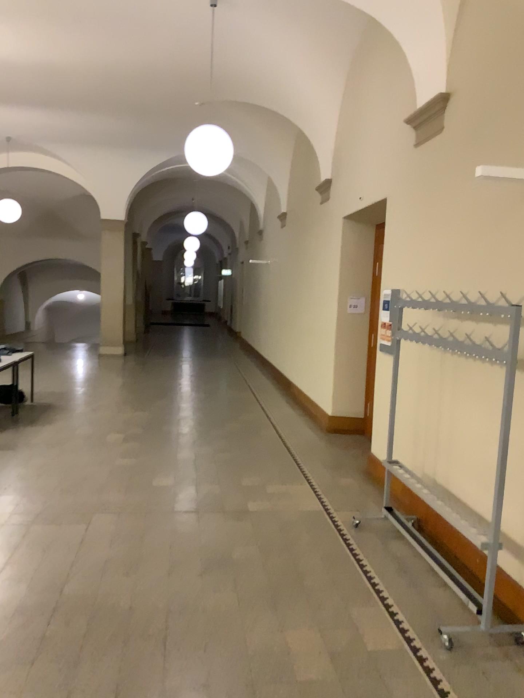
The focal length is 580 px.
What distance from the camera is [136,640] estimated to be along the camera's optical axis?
2.86m

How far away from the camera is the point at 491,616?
3.00 meters

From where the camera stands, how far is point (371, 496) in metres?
4.96

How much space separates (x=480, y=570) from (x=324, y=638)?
0.97 meters

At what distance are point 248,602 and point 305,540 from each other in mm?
920

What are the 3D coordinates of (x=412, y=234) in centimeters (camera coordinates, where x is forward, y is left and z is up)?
(482, -126, 89)

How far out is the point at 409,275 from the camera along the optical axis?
4.86 meters

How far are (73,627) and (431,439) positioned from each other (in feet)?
9.06

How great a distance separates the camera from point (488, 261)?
140 inches

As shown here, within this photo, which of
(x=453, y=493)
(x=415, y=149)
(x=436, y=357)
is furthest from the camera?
(x=415, y=149)

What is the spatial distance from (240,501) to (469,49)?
3719 millimetres

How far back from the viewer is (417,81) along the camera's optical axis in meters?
4.52

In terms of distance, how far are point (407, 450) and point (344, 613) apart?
160 centimetres

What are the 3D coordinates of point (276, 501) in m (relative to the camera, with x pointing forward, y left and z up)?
(4.73, -0.12, -1.31)

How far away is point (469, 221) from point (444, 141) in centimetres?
79

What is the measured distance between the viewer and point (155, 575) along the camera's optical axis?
138 inches

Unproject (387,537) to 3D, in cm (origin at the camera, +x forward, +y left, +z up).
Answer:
(418, -91, -142)

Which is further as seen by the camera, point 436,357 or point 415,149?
point 415,149

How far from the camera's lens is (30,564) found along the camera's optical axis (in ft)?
11.6

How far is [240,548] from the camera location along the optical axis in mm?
3914

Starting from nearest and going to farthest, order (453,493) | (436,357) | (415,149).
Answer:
(453,493), (436,357), (415,149)

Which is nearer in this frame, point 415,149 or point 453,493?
point 453,493
